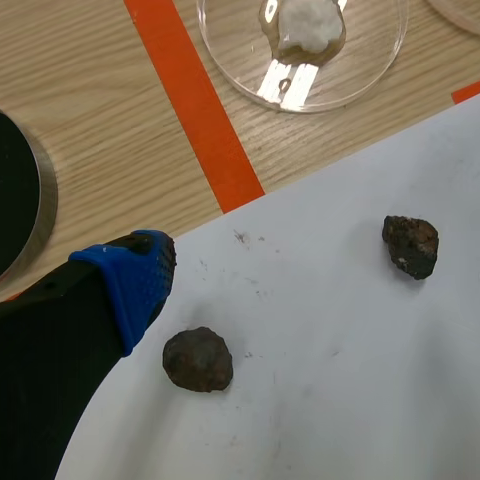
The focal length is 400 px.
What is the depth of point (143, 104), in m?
0.173
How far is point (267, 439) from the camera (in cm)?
16.5
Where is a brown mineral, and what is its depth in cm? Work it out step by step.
Position in the image: (196, 357)
Edge pixels: (163, 359), (231, 359)
Size in the image = 231 - 163 = 68 px
True size ~ 2.6 cm
Distance from the camera = focal length * true size / size in the image = 400 * 2.6 / 68 = 15.3 cm
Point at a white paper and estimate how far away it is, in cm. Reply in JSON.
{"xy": [376, 374], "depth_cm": 16.9}
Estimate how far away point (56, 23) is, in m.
0.174
